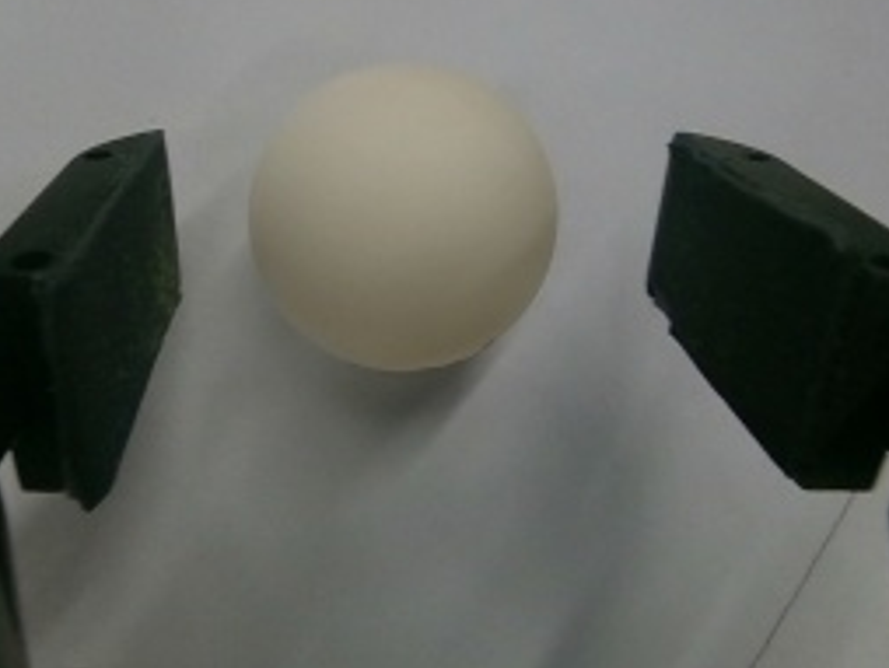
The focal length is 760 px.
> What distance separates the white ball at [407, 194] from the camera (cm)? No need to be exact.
8 cm
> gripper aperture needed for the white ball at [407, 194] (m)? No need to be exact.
0.04 m
